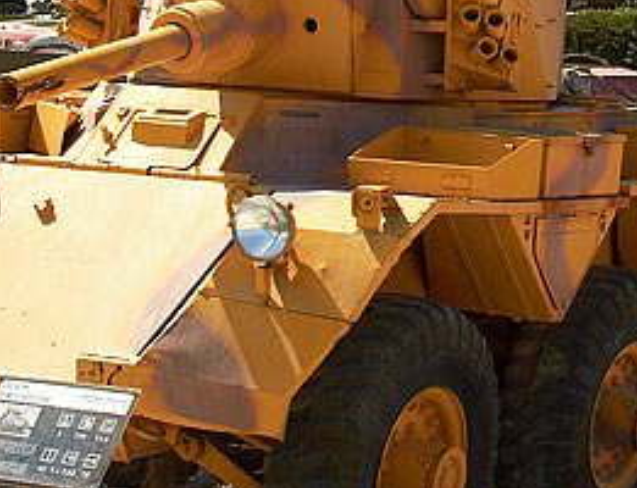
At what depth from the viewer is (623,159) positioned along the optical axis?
8269mm

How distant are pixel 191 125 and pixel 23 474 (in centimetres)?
200

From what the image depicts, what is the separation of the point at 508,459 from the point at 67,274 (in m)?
1.72

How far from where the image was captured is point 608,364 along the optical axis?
24.8ft

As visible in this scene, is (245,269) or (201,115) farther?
(201,115)

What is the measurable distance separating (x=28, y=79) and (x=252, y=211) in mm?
892

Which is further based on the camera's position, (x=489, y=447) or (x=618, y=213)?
(x=618, y=213)

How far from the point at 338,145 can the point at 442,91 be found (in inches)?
19.8

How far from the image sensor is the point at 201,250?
654 cm

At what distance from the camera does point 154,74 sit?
7904 mm

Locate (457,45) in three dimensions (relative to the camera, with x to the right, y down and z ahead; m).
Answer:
(0.50, -0.72, 7.68)

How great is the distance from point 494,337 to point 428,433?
3.33 ft

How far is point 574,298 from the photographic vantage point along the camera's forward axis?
7.52 metres

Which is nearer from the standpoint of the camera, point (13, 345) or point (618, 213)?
point (13, 345)

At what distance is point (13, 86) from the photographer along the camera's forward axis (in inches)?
255

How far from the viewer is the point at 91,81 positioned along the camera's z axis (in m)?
6.85

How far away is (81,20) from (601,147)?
97.5 inches

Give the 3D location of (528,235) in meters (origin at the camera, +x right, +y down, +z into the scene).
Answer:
(0.68, -0.03, 6.89)

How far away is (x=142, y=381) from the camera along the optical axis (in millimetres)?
6301

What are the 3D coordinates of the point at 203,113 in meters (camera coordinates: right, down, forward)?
(-0.41, -0.46, 7.50)

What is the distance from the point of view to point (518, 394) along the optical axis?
739 centimetres
